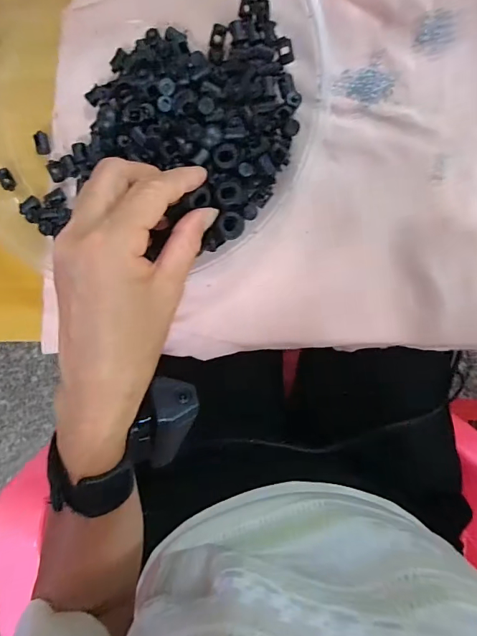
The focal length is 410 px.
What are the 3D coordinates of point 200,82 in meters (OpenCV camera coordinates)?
(-0.023, -0.145, 0.242)

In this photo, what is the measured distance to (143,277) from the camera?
0.649 ft

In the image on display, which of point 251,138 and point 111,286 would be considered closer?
point 111,286

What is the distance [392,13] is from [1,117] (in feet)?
0.862

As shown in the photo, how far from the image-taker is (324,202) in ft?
0.885

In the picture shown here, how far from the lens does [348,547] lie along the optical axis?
0.989 ft

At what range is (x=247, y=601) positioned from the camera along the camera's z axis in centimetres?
23.0

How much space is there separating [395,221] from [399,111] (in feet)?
0.225

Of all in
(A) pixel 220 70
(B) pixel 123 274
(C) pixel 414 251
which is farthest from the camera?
(C) pixel 414 251

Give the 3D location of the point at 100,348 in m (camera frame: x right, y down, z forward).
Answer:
(-0.067, 0.013, 0.196)

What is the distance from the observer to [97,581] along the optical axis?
27.0 centimetres

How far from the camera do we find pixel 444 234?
268 mm

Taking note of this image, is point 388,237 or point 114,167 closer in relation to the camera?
point 114,167

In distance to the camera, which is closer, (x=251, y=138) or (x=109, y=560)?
(x=251, y=138)

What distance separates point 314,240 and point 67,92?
0.193m

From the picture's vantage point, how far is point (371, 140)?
26.2 cm

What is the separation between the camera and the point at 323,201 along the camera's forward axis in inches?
10.62

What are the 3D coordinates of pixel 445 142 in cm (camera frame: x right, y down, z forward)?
(12.8, -11.1, 26.0)

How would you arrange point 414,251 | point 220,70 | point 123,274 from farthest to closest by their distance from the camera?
point 414,251 > point 220,70 > point 123,274

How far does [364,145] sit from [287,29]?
8.5 cm

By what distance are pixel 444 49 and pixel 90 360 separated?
0.278 m

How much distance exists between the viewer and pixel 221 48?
24.7 cm

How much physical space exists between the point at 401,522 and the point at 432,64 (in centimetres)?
31.1
